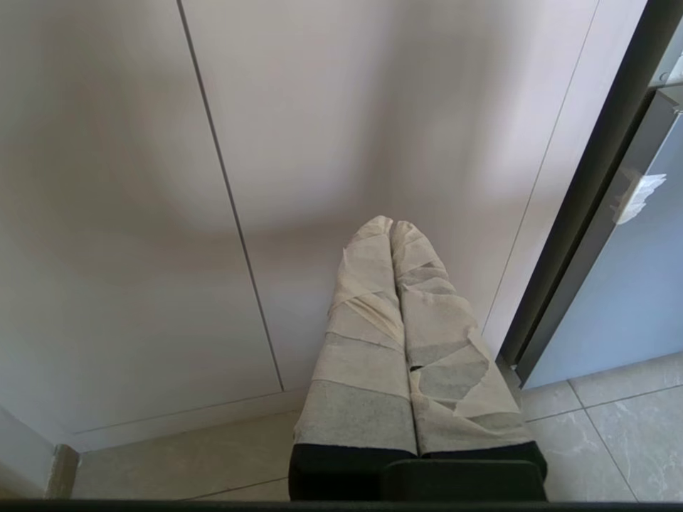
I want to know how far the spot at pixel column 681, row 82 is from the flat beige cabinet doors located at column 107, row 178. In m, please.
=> It comes to 0.749 metres.
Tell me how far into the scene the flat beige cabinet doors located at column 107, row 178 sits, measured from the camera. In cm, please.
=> About 55.2 centimetres.
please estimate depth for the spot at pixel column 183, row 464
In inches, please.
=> Somewhere near 41.6 inches.
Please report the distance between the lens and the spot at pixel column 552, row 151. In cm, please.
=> Roughly 68.5 centimetres.
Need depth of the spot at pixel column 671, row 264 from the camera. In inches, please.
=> That's 32.8 inches.
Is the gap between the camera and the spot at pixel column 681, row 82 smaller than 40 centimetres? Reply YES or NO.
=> NO
